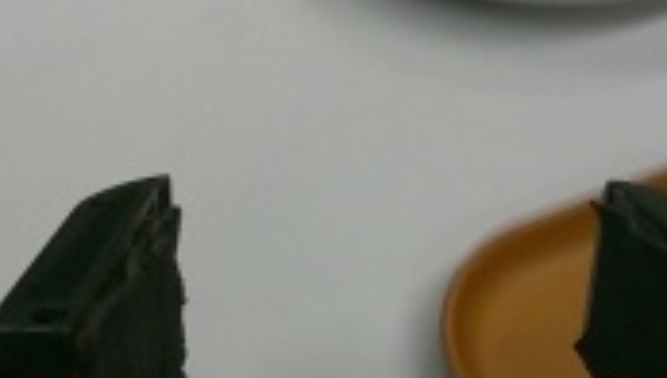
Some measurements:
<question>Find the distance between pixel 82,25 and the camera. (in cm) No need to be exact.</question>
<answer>30 centimetres.</answer>
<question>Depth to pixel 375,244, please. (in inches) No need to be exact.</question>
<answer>9 inches.</answer>
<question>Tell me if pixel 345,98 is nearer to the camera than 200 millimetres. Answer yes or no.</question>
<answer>No.</answer>
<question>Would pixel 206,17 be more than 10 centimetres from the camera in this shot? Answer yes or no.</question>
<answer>Yes.</answer>
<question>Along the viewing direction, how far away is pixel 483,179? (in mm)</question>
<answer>240 millimetres.</answer>
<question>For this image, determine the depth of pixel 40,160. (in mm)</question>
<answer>260 millimetres.</answer>
